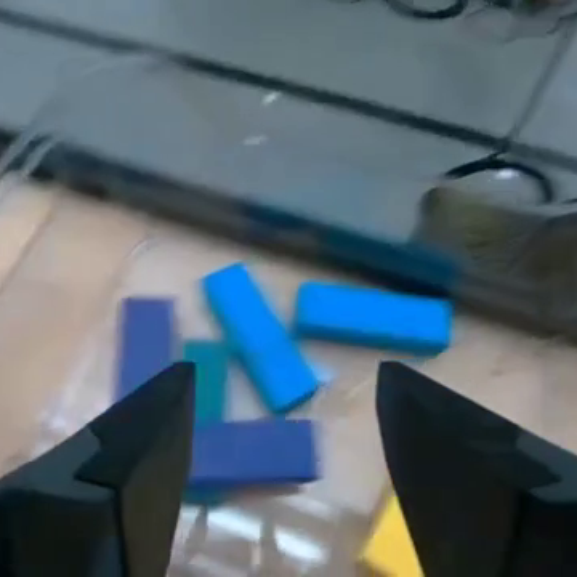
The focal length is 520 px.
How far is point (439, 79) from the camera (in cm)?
41.7
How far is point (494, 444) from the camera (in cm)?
6.9
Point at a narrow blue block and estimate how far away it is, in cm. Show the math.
Position in the image: (278, 369)
Endpoints: (217, 271), (299, 404)
Size in the image = sqrt((299 - 217)^2 + (404 - 271)^2) = 156 px
Real size ≈ 7.6 cm
Depth = focal length * real size / size in the image = 520 * 7.6 / 156 = 25.3 cm
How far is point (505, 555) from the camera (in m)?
0.06
